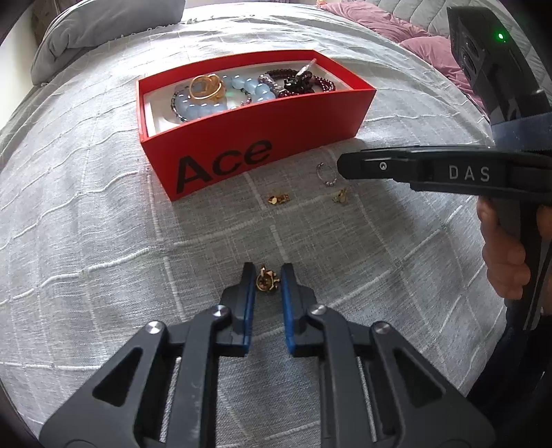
quick check: pixel 174,331 or the red box at 241,145 closer to cam?
pixel 174,331

Could you figure out which of pixel 151,82 and pixel 89,282 is farther away?
pixel 151,82

Find the distance between pixel 411,281 and the camera. (in inches)
4.9

Would you say pixel 358,52 is behind pixel 345,247, depth-wise, from the camera's view? Return a boolean.
True

Estimate the camera's range to pixel 346,253. (in inches)
5.2

If you measured straight from pixel 345,247 to pixel 151,82 with a ruler, what would you get in inches?
7.7

